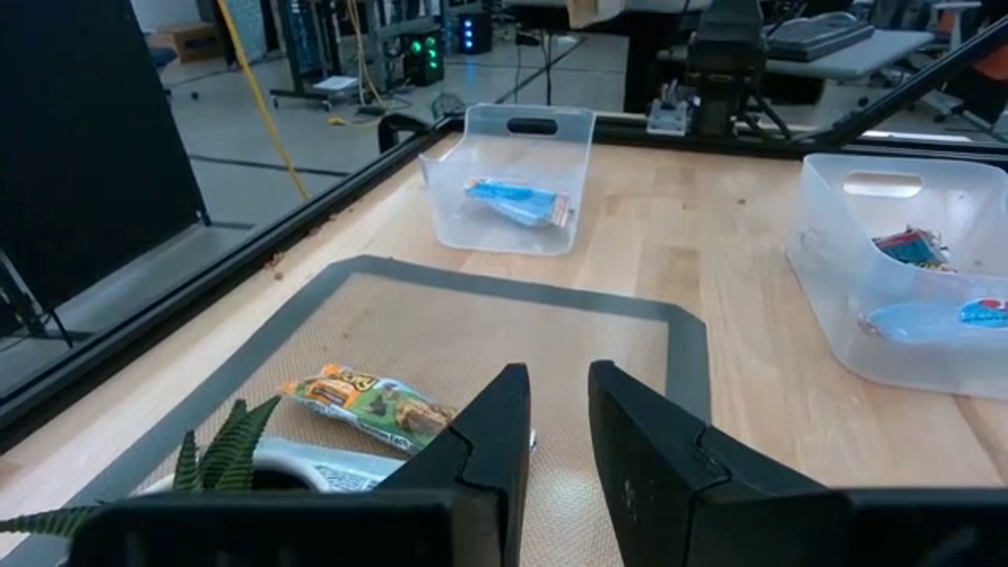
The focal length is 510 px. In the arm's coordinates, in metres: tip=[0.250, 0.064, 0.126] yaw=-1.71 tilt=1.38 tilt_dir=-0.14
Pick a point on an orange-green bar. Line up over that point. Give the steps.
Orange-green bar: pixel (367, 397)
Where the gripper would land: below the picture
Offset right in the picture ≈ -0.085 m
Offset up in the picture ≈ 0.116 m
Picture right, in the arm's axes = (cos(yaw), sin(yaw)) = (cos(-1.71), sin(-1.71)) = (-0.139, -0.990)
Picture up, in the arm's axes = (-sin(yaw), cos(yaw)) = (0.990, -0.139)
Move = offset right × picture right + offset up × picture up = -0.085 × (-0.139, -0.990) + 0.116 × (0.990, -0.139) = (0.127, 0.068) m
New position = tip + move = (0.250, 0.064) + (0.127, 0.068) = (0.377, 0.132) m
Distance to move = √(0.127² + 0.068²) = 0.144 m
Lined up before the move (within 0.02 m)? 0.144 ≥ 0.02, so no
